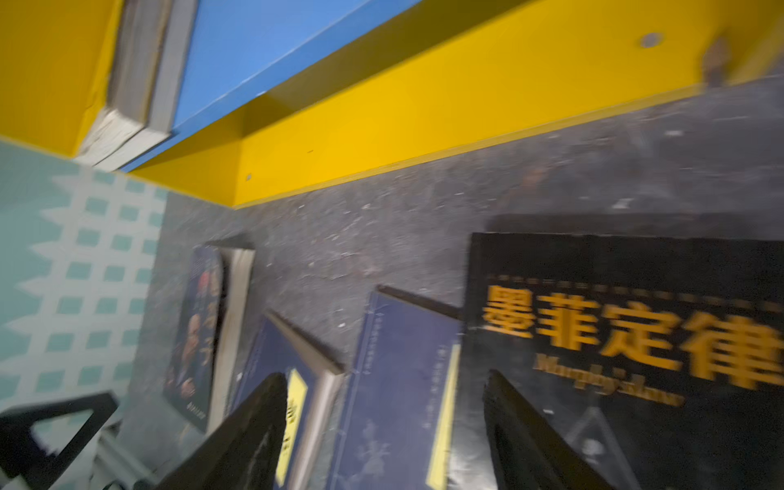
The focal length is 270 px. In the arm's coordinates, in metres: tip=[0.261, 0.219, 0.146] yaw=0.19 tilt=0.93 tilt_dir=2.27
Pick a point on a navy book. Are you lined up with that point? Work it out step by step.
Navy book: at (281, 353)
Spot straight below the gripper: (470, 360)
Error right in the picture ≈ -0.195 m
Error up in the picture ≈ -0.003 m
Picture right, in the arm's axes = (cos(yaw), sin(yaw)) = (cos(0.19), sin(0.19)) = (0.982, 0.189)
Picture up, in the arm's axes = (-sin(yaw), cos(yaw)) = (-0.189, 0.982)
Move = error right × picture right + error up × picture up = -0.195 × (0.982, 0.189) + (-0.003) × (-0.189, 0.982) = (-0.191, -0.040) m
New position = tip + move = (0.261, 0.219) + (-0.191, -0.040) = (0.070, 0.179) m
Length of the move = √((-0.191)² + (-0.040)²) = 0.195 m
Lined up (within 0.02 m)? 0.195 ≥ 0.02, so no
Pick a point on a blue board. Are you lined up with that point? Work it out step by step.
Blue board: at (257, 41)
Spot straight below the gripper: (470, 360)
Error right in the picture ≈ -0.075 m
Error up in the picture ≈ 0.176 m
Picture right, in the arm's axes = (cos(yaw), sin(yaw)) = (cos(0.19), sin(0.19)) = (0.982, 0.189)
Picture up, in the arm's axes = (-sin(yaw), cos(yaw)) = (-0.189, 0.982)
Move = error right × picture right + error up × picture up = -0.075 × (0.982, 0.189) + 0.176 × (-0.189, 0.982) = (-0.107, 0.159) m
New position = tip + move = (0.261, 0.219) + (-0.107, 0.159) = (0.154, 0.378) m
Length of the move = √((-0.107)² + 0.159²) = 0.192 m
Lined up (within 0.02 m)? 0.192 ≥ 0.02, so no
